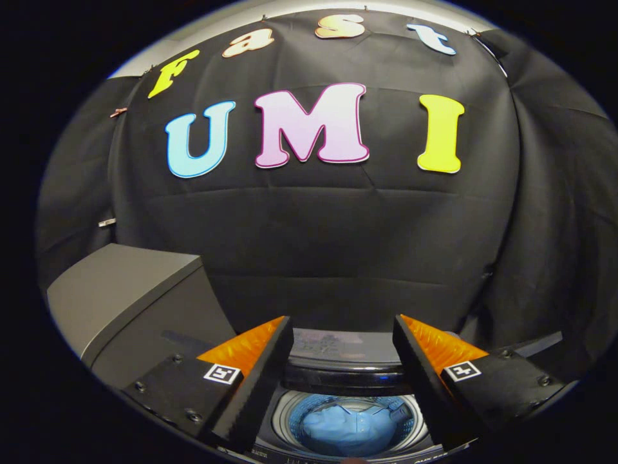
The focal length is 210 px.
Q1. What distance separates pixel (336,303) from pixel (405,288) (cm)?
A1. 27.2

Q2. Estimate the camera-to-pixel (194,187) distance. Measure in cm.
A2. 71.8

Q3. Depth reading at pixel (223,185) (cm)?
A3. 69.9

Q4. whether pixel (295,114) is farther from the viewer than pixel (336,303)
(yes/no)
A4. No.

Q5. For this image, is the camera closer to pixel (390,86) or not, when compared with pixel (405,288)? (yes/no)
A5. Yes.

